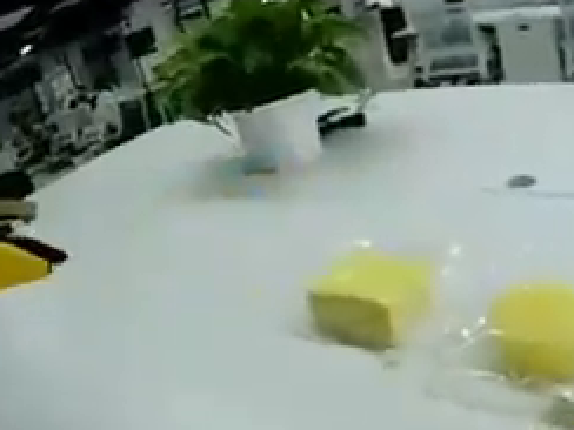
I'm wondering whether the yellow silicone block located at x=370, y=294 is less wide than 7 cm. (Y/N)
N

